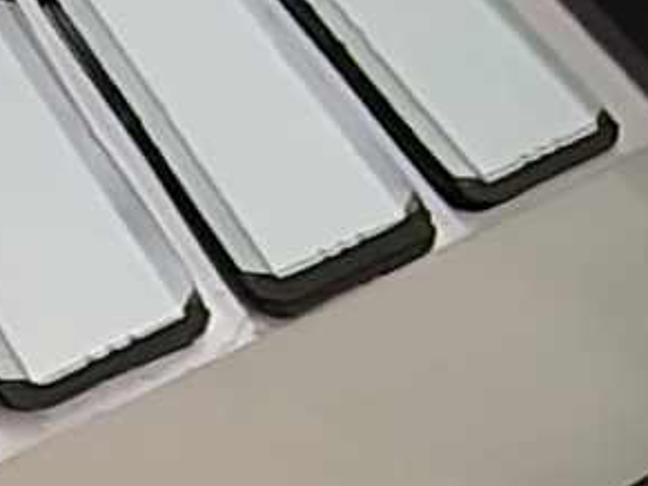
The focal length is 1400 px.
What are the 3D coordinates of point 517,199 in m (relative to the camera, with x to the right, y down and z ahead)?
(0.066, -0.015, 0.485)

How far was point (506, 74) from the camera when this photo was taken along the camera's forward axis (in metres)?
0.569

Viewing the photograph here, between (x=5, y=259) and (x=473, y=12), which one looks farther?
(x=473, y=12)

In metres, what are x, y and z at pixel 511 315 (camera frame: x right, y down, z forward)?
(0.061, 0.024, 0.464)

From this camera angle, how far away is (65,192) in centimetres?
45.1

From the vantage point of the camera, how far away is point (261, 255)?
449mm

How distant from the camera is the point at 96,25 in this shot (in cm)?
49.7

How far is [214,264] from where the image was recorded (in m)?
0.450

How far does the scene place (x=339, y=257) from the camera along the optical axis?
1.495ft

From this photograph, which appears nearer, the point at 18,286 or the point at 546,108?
the point at 18,286

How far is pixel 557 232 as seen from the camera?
48.4 cm

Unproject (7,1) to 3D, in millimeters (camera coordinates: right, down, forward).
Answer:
(-112, -86, 489)

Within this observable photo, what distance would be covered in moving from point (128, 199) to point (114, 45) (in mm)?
67

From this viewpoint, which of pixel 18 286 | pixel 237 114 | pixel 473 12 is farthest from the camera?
pixel 473 12

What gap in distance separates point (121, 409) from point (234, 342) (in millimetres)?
43

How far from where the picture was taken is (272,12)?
1.674ft

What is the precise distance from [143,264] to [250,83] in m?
0.081

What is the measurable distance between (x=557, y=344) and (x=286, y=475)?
4.08 inches

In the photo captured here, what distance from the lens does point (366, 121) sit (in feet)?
1.602

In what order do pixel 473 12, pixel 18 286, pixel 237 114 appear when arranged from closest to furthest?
1. pixel 18 286
2. pixel 237 114
3. pixel 473 12

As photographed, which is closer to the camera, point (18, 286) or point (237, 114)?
point (18, 286)

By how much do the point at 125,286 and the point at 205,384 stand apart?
0.129 feet

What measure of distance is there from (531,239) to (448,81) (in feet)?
0.374
